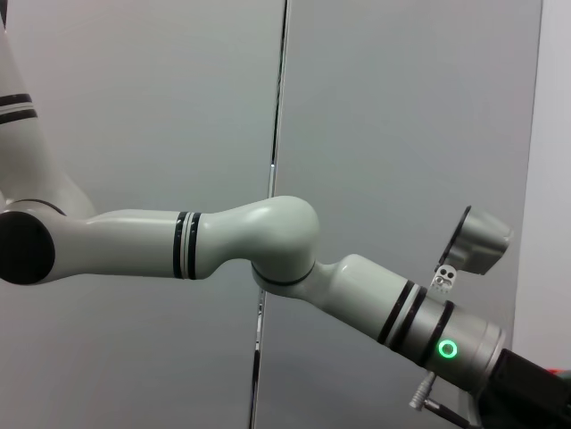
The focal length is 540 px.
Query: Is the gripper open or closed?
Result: Can't tell, its fingers aren't visible
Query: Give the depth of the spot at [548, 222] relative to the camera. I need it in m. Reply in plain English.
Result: It's roughly 0.777 metres from the lens.
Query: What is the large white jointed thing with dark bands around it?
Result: A robot arm
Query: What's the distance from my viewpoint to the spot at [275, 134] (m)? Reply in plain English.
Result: Around 0.778 metres.
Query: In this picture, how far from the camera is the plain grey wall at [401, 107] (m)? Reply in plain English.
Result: Maybe 0.802 metres.
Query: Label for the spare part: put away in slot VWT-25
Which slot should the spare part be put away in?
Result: VWT-25
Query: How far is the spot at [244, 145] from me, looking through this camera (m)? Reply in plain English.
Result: 0.769 metres.
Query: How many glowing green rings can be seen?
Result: One
